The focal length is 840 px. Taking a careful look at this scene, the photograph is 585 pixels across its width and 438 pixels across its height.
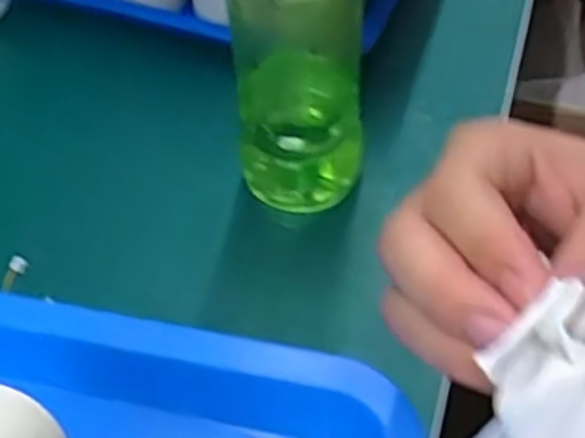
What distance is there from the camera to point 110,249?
2.160 feet

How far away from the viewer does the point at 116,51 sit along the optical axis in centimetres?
56.8

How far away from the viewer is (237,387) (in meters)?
0.313

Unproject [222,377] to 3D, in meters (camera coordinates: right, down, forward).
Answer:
(-0.026, 0.059, 0.312)

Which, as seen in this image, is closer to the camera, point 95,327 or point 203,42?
point 95,327

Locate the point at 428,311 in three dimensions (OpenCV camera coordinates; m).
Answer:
(0.038, 0.026, 0.236)

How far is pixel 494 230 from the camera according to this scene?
22.7 cm

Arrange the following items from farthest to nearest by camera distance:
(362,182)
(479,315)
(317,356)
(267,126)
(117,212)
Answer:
1. (117,212)
2. (362,182)
3. (267,126)
4. (317,356)
5. (479,315)

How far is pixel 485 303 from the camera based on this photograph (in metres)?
0.221

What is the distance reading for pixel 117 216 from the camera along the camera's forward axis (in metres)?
0.645

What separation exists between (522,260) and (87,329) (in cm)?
17.1

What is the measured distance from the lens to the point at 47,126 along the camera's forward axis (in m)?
0.620

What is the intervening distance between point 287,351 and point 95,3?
0.330 metres

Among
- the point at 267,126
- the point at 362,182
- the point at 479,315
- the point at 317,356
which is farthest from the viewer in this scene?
the point at 362,182

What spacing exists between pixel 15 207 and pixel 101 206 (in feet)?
0.232

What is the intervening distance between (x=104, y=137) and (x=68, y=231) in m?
0.093

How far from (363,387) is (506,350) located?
0.323ft

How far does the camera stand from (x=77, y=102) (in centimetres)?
60.3

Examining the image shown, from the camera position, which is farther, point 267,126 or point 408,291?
point 267,126

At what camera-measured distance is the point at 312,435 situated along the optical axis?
12.42 inches

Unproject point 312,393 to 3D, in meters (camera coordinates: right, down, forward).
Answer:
(0.007, 0.064, 0.305)

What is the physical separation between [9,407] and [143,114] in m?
0.379

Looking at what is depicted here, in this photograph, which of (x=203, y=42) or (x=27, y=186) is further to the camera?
(x=27, y=186)
